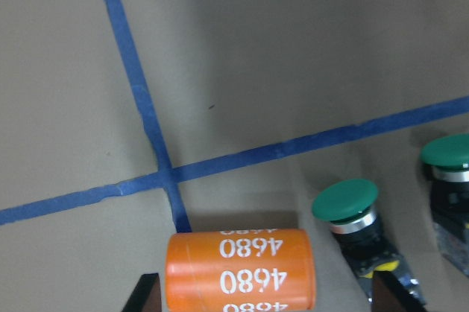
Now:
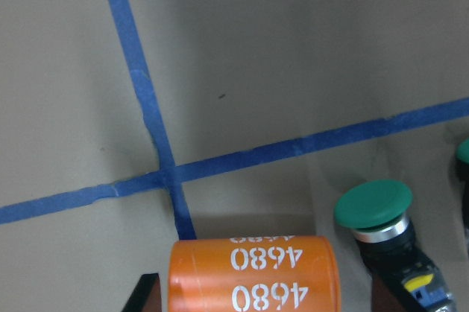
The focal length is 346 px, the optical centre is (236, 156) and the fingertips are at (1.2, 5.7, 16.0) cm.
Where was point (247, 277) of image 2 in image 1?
[234, 263]
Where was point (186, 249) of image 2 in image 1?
[182, 241]
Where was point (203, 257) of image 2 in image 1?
[196, 247]
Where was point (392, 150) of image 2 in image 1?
[364, 153]
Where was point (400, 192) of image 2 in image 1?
[367, 189]
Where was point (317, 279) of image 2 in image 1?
[294, 265]
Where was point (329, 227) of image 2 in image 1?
[309, 221]
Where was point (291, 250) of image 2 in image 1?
[273, 240]
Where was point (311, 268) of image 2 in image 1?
[289, 256]
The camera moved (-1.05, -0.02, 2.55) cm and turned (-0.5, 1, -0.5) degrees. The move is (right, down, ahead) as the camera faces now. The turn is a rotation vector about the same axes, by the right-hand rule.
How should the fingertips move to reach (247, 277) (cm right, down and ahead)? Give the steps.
Match in image 1: (234, 263)
Lens distortion: small
With the camera's turn undone = (234, 263) rotated by (0.5, -1, 0.5) degrees = (227, 260)
Disparity in x = 227 - 247 = -20 px
Pixels from centre = 227 - 236 = -9 px
Depth = (focal length × move right - pixels from centre × move ahead) / disparity = (346 × (-1.05) - (-9) × 2.55) / (-20) = (-363.3 - (-22.95)) / (-20) = -340.35 / (-20) = 17.0 cm
Right of the camera = (x - centre x) × depth / focal length = (247 - 236) × 17.0 / 346 = 0.5 cm
Down from the camera = (y - centre y) × depth / focal length = (277 - 156) × 17.0 / 346 = 5.9 cm
Offset = (right, down, depth) - fingertips = (0.5, 5.9, 17.0) - (1.2, 5.7, 16.0) = (-0.7, 0.2, 1.0) cm
Would the fingertips close on that exact spot? maybe
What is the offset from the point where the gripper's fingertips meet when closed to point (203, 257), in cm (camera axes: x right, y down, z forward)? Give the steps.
Match in image 1: (196, 247)
Lens distortion: small
With the camera's turn undone = (196, 247) rotated by (0.5, -1, 0.5) degrees = (189, 244)
Disparity in x = 189 - 203 = -14 px
Pixels from centre = 189 - 236 = -47 px
Depth = (focal length × move right - pixels from centre × move ahead) / disparity = (346 × (-1.05) - (-47) × 2.55) / (-14) = (-363.3 - (-119.85)) / (-14) = -243.45 / (-14) = 17.4 cm
Right of the camera = (x - centre x) × depth / focal length = (203 - 236) × 17.4 / 346 = -1.7 cm
Down from the camera = (y - centre y) × depth / focal length = (257 - 156) × 17.4 / 346 = 5.1 cm
Offset = (right, down, depth) - fingertips = (-1.7, 5.1, 17.4) - (1.2, 5.7, 16.0) = (-2.9, -0.6, 1.4) cm
Would the fingertips close on that exact spot? maybe
